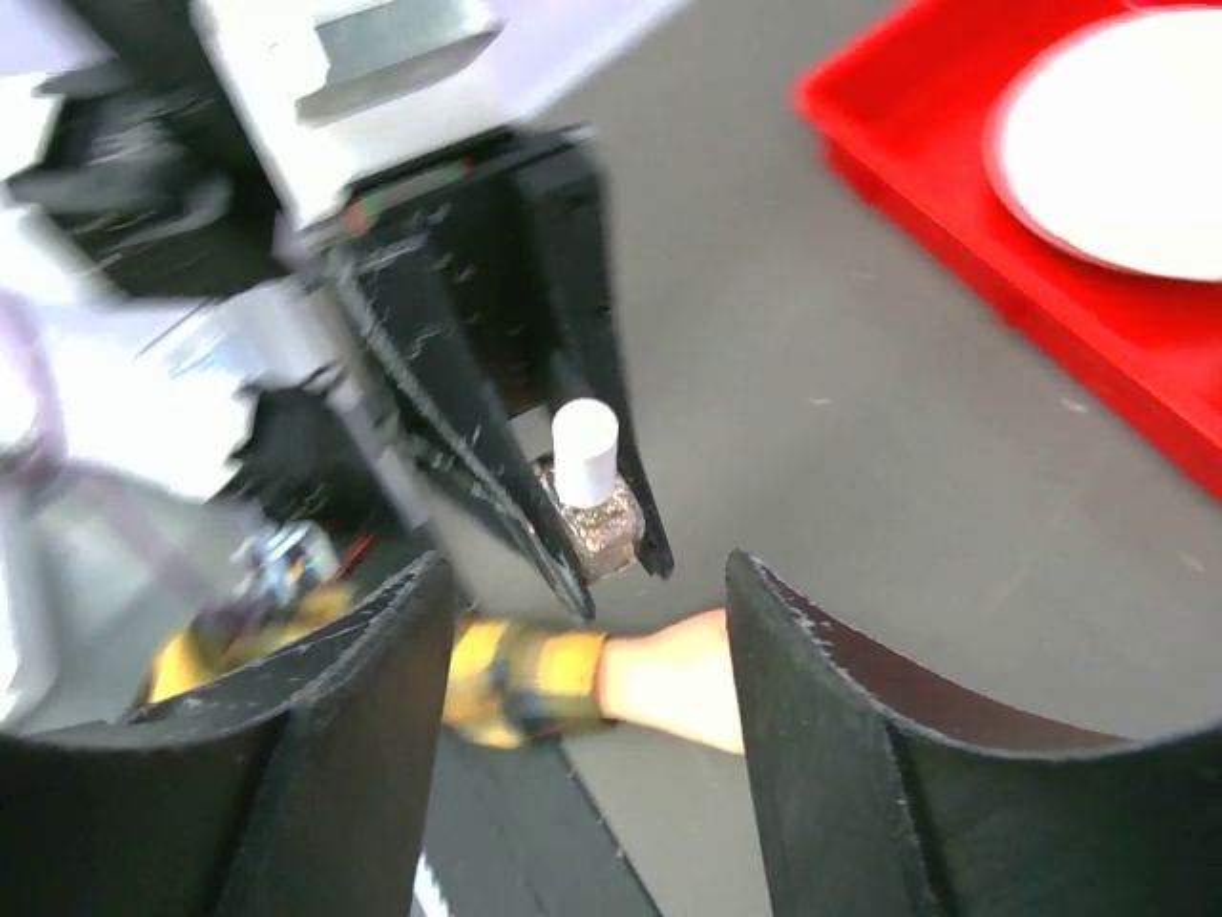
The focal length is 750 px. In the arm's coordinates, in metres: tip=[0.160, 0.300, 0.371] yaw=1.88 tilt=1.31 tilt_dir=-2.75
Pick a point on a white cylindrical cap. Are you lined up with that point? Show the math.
White cylindrical cap: pixel (583, 425)
Going straight down, the gripper lands at: (752, 725)
Gap right in the picture ≈ -0.006 m
Gap up in the picture ≈ 0.039 m
Picture right, in the arm's axes = (cos(yaw), sin(yaw)) = (cos(1.88), sin(1.88)) = (-0.304, 0.953)
Picture up, in the arm's axes = (-sin(yaw), cos(yaw)) = (-0.953, -0.304)
Move = gap right × picture right + gap up × picture up = -0.006 × (-0.304, 0.953) + 0.039 × (-0.953, -0.304) = (-0.035, -0.018) m
Goal = tip + move = (0.160, 0.300) + (-0.035, -0.018) = (0.125, 0.282) m
Distance to move = √((-0.035)² + (-0.018)²) = 0.039 m
Lined up (within 0.02 m)? 0.039 ≥ 0.02, so no
